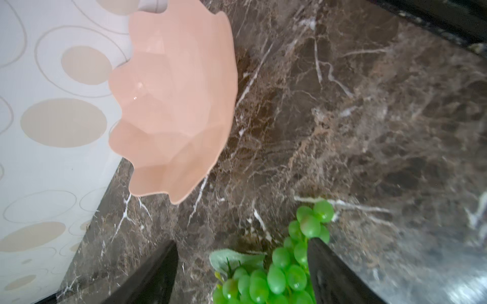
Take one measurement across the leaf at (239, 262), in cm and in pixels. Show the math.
Physical span ~ 7.1 cm
Opposite edges: (209, 259), (263, 265)
Span in the image = sqrt((263 - 209)**2 + (265 - 259)**2) = 54 px
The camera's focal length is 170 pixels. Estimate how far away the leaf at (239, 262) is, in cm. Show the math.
Distance from the camera = focal length * physical span / span in the image = 170 * 7.1 / 54 = 22.4 cm
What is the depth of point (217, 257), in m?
0.218
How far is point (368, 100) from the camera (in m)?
0.161
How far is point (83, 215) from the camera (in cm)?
46.7
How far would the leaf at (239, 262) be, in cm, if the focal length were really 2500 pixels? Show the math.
Distance from the camera = focal length * physical span / span in the image = 2500 * 7.1 / 54 = 328.7 cm
